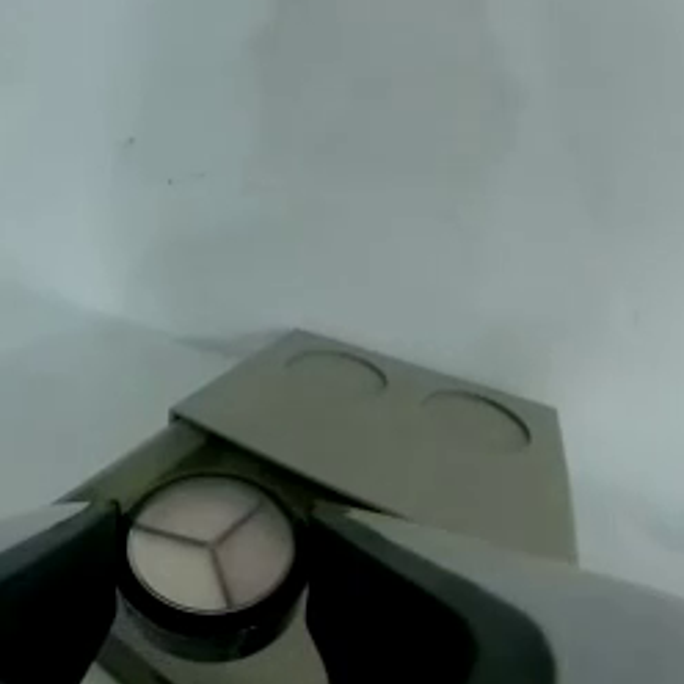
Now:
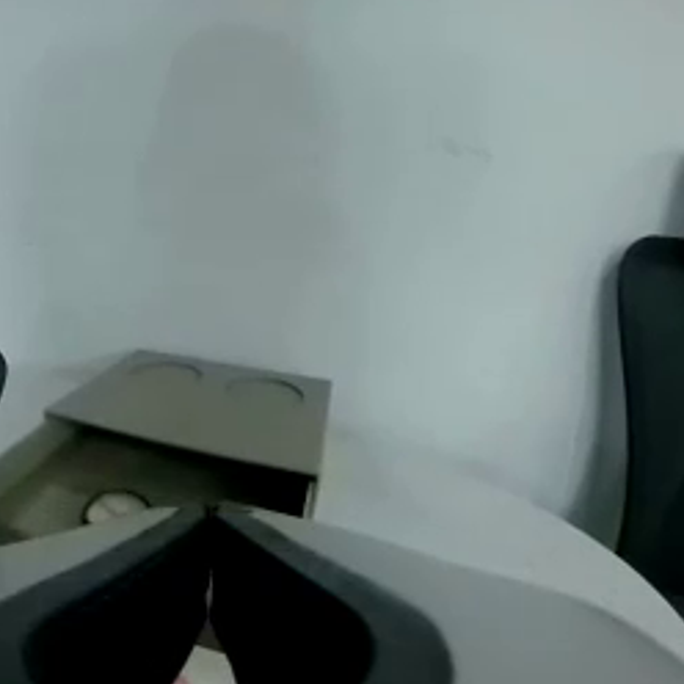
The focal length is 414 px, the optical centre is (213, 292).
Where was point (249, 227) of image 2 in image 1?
[472, 181]
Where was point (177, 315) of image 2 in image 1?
[357, 292]
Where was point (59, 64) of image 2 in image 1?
out of view
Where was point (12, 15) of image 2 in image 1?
out of view
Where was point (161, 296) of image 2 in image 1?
[339, 264]
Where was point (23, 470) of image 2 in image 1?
[135, 484]
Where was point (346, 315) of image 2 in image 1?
[584, 320]
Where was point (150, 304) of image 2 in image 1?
[322, 273]
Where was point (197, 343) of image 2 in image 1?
[378, 332]
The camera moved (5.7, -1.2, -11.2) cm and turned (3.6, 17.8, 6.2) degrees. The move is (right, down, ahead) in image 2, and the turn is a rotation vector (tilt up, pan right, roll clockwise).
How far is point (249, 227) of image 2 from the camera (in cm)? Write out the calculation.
In image 1: (472, 181)
Lens distortion: too large to triangulate
Depth ≈ 46.6 cm
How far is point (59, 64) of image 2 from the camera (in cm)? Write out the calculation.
In image 1: out of view, so can't triangulate
Depth ≈ 45.1 cm
